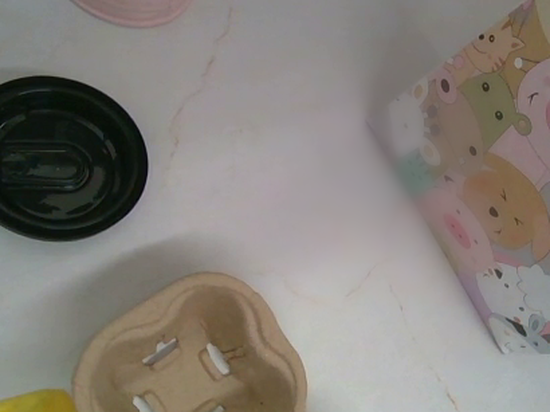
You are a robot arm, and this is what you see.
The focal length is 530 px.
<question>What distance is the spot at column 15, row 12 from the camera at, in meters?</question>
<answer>0.324</answer>
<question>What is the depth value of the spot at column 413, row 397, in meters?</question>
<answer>0.350</answer>
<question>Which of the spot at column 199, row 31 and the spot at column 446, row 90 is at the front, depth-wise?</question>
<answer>spot at column 446, row 90</answer>
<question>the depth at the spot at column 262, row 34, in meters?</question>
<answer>0.382</answer>
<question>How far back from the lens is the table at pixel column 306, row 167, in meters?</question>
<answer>0.367</answer>
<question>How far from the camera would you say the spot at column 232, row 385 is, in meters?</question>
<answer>0.307</answer>
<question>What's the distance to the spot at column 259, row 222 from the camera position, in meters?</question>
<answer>0.345</answer>
